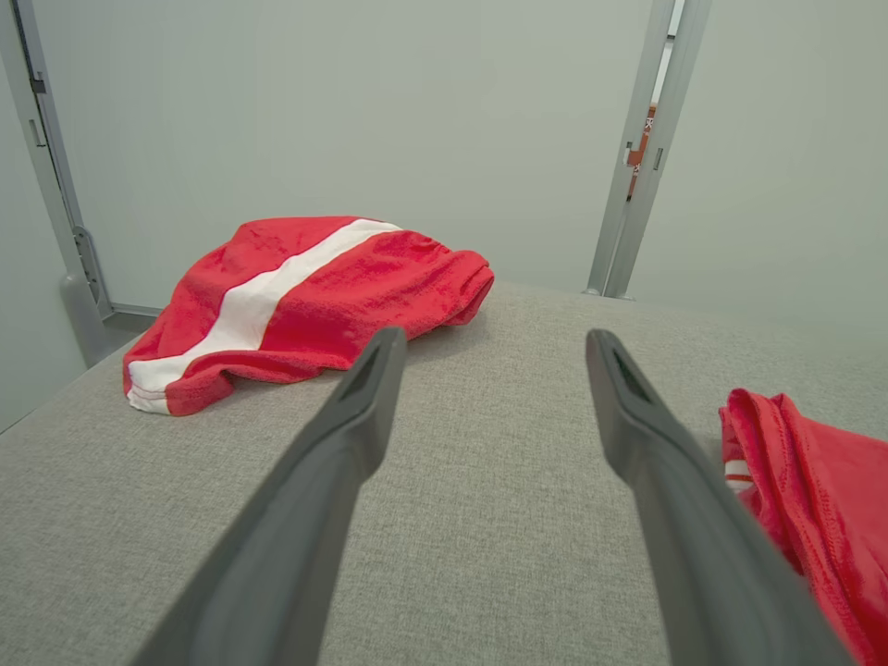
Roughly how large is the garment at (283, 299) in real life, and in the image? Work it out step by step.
Physical size ≈ 24.9 cm
Edge pixels: (138, 341), (451, 251)
Apparent size = √((451 − 138)² + (341 − 251)²) = 326 px
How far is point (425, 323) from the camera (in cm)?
33.2
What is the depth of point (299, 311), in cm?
31.1
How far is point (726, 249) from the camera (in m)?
0.79
